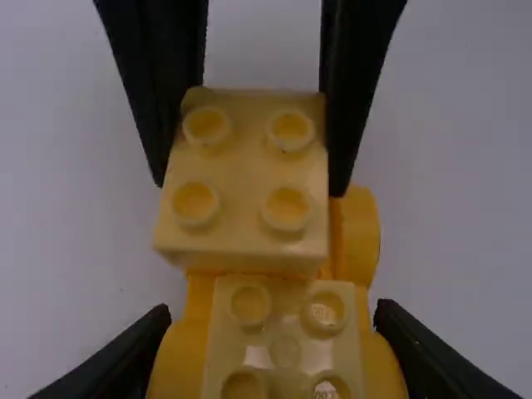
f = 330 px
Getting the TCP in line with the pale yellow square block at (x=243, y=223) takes one centimetre left and four centimetres up.
